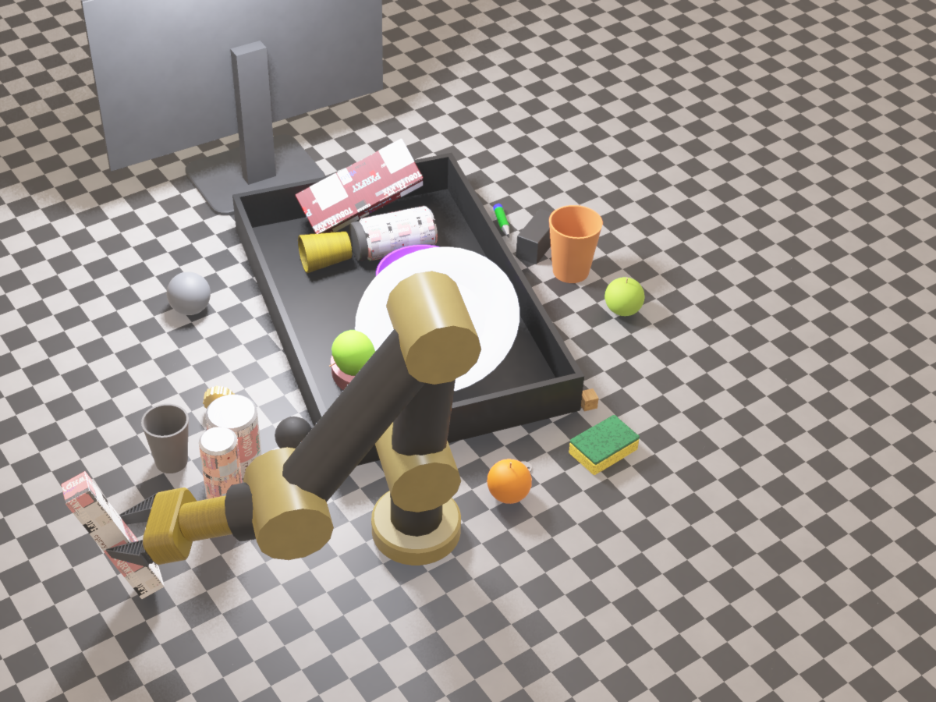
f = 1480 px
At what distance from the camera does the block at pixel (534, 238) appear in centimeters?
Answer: 252 centimeters.
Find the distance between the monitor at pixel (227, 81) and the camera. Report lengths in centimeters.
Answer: 254 centimeters.
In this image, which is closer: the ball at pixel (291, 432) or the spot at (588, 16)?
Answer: The ball at pixel (291, 432).
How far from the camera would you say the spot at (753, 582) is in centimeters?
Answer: 206 centimeters.
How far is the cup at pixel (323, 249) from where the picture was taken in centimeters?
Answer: 247 centimeters.
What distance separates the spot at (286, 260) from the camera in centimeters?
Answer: 253 centimeters.
